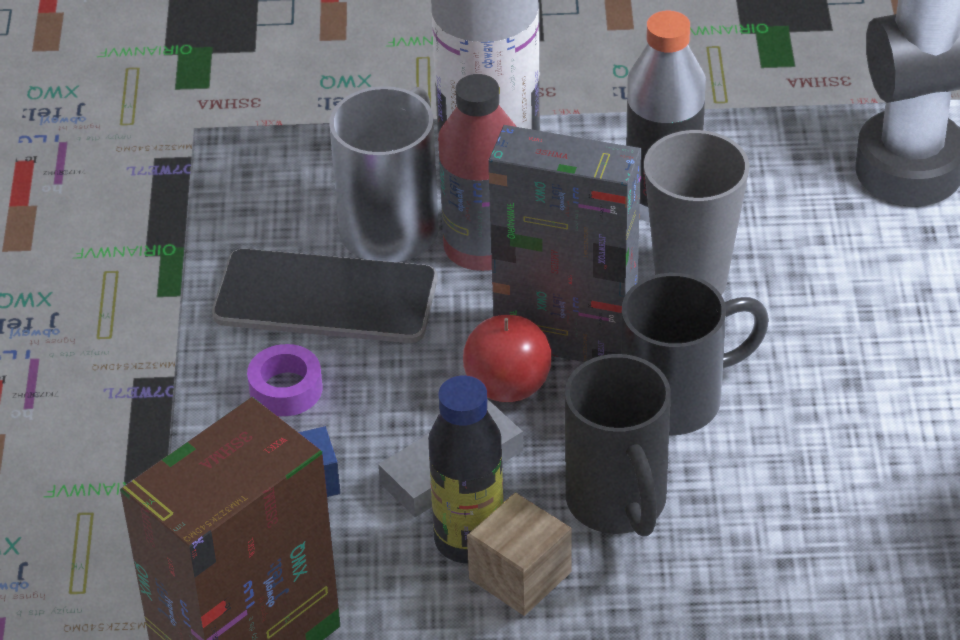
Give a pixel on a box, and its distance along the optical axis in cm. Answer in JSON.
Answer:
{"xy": [235, 535], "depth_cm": 148.9}

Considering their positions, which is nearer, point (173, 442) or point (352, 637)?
point (352, 637)

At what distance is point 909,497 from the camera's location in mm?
1694

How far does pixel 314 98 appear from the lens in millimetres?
3410

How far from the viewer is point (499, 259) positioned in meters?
1.738

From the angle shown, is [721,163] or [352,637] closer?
[352,637]

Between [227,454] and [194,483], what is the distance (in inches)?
1.11

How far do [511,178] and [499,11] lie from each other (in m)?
0.158

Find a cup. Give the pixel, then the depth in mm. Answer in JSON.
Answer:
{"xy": [695, 203], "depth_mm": 1737}

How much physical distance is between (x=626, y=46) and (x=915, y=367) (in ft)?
5.718

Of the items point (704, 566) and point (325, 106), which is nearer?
point (704, 566)

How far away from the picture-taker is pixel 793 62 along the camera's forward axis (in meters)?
3.436

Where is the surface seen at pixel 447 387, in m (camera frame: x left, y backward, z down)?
(0.020, -1.586, 0.042)

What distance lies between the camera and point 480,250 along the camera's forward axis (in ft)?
6.031

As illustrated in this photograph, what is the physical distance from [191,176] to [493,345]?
0.330 meters

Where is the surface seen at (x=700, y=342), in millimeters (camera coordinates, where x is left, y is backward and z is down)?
(-144, -1678, 15)

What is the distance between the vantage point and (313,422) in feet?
5.754

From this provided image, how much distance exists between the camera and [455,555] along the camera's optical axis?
5.449 ft

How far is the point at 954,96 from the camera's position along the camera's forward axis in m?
3.379
